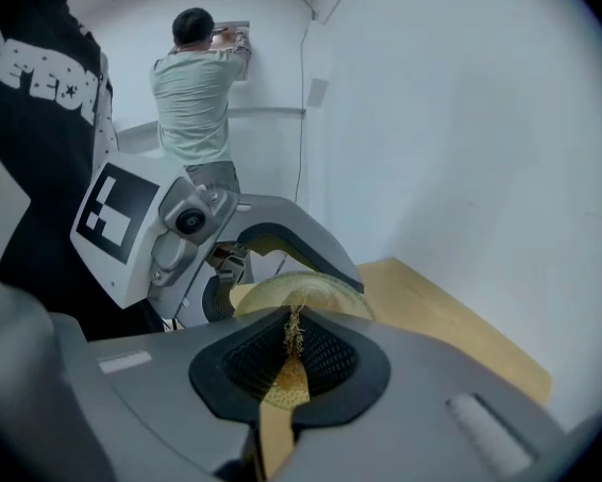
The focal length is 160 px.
[request] Give me the range from the camera to the spot at pixel 187,259. (Unit: cm)
[reply] approximately 8.9cm
[request] How do the spot at pixel 404,234 and the spot at pixel 206,256 compare, which is closer to the camera?
[reply] the spot at pixel 206,256
[request] What's the distance to the spot at pixel 232,208 from the camera position, in cm?
[reply] approximately 10.3cm
